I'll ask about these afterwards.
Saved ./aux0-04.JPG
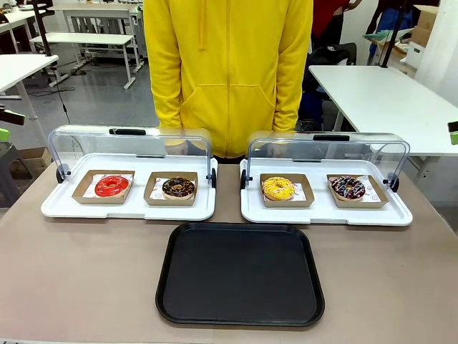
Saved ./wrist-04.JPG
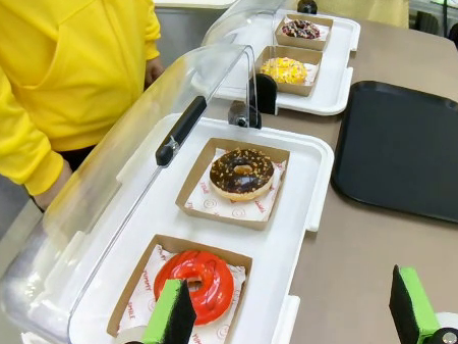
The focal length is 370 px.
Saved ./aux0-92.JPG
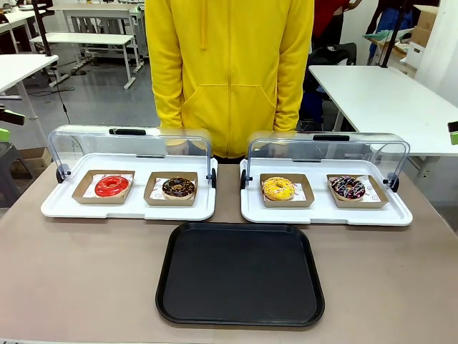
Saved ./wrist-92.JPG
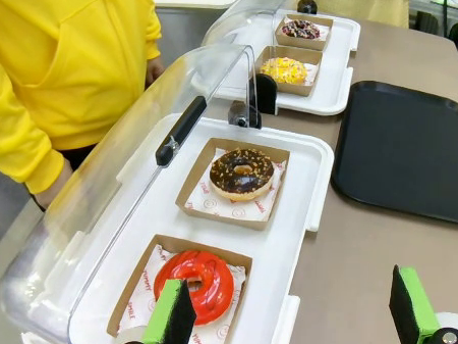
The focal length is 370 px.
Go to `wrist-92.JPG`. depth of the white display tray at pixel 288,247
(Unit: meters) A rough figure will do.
0.47

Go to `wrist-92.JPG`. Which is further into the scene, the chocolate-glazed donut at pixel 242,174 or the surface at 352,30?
surface at 352,30

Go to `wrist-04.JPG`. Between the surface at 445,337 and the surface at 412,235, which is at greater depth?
surface at 412,235

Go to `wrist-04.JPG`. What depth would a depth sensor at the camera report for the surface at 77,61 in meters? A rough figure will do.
0.55

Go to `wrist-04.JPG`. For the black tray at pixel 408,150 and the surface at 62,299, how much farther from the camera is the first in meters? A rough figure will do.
0.33

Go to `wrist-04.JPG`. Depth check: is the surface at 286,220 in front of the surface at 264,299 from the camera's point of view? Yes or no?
No

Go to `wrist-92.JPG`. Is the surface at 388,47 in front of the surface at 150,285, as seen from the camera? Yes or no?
No

